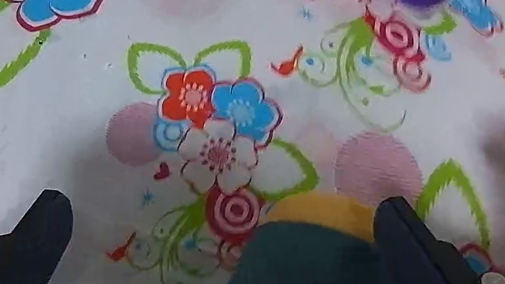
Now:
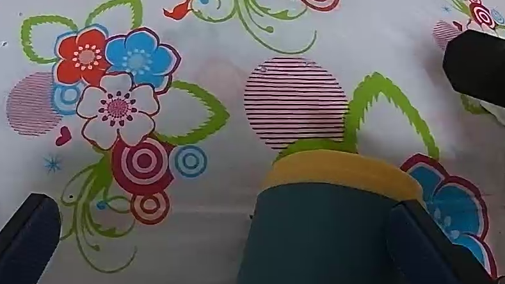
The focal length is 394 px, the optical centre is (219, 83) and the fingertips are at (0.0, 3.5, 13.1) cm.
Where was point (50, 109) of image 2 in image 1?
[152, 143]
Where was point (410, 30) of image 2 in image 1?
[486, 122]
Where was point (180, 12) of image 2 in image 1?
[286, 69]
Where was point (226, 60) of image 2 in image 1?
[323, 126]
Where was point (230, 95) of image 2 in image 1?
[323, 161]
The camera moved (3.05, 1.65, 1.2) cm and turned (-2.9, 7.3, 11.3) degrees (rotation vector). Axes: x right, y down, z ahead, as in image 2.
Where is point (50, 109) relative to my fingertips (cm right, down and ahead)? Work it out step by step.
Match in image 1: (152, 143)
Lens distortion: too large to triangulate
Depth ≈ 18.6 cm
Right of the camera ≈ -8.5 cm
Down from the camera ≈ 1.4 cm
Offset = (right, down, depth) - fingertips = (-8.5, 1.4, 18.6) - (0.0, 3.5, 13.1) = (-8.5, -2.1, 5.5) cm
Between the fingers? no
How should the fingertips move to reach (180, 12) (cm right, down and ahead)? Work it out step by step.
Match in image 1: (286, 69)
Lens distortion: small
Without the rotation = (286, 69) rotated by (2.9, -7.3, -11.3) degrees = (230, 42)
Disparity in x = 230 - 180 = 50 px
Pixels from centre = 230 - 219 = 11 px
Depth = (focal length · move right - pixels from centre · move ahead) / disparity = (394 · 3.05 - 11 · 1.2) / 50 = (1201.7 - 13.2) / 50 = 1188.5 / 50 = 23.8 cm
Right of the camera = (x - centre x) · depth / focal length = (180 - 219) · 23.8 / 394 = -2.4 cm
Down from the camera = (y - centre y) · depth / focal length = (12 - 83) · 23.8 / 394 = -4.3 cm
Offset = (right, down, depth) - fingertips = (-2.4, -4.3, 23.8) - (0.0, 3.5, 13.1) = (-2.4, -7.8, 10.7) cm
Between the fingers? no
